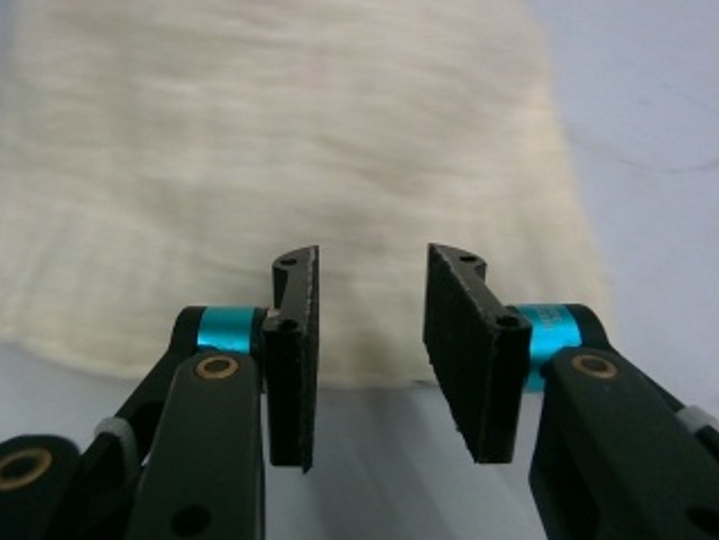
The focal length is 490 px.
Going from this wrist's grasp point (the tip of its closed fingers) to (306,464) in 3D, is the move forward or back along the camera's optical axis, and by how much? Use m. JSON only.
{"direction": "back", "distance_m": 0.036}

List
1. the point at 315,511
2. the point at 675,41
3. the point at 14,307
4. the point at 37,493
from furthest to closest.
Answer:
the point at 675,41
the point at 14,307
the point at 315,511
the point at 37,493

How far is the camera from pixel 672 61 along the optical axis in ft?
0.544

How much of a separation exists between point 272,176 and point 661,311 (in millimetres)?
109

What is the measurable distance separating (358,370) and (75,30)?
7.02 inches

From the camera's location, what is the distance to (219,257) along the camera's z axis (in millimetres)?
133

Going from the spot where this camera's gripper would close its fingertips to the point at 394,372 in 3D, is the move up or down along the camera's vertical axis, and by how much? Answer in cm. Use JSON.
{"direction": "down", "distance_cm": 1.8}

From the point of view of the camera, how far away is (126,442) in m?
0.060

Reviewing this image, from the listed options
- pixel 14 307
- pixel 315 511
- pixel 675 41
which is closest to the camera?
pixel 315 511

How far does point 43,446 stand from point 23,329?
0.291 feet

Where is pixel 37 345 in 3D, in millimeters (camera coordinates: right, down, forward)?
(-85, 20, 121)

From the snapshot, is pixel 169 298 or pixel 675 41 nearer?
pixel 169 298

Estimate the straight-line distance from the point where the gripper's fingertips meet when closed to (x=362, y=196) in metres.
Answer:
0.040

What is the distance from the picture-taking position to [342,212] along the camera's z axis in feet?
0.458

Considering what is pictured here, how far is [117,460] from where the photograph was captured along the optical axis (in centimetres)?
5.8

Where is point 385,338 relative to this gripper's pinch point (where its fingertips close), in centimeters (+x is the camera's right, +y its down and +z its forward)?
(0.6, 1.0, 0.8)

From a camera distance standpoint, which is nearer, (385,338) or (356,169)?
(385,338)

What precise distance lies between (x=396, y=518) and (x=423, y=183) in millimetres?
88

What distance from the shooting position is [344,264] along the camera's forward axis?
0.131m

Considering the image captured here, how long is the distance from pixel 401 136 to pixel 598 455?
0.116 meters

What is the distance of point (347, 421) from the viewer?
111 millimetres

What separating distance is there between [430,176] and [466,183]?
10 mm

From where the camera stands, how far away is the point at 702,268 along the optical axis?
12.9 cm

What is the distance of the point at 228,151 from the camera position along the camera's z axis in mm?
152

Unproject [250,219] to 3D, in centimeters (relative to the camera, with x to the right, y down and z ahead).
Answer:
(-3.2, -1.5, 13.9)

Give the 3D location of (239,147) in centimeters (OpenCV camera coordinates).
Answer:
(-3.8, -3.9, 15.3)

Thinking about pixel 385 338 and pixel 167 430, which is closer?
pixel 167 430
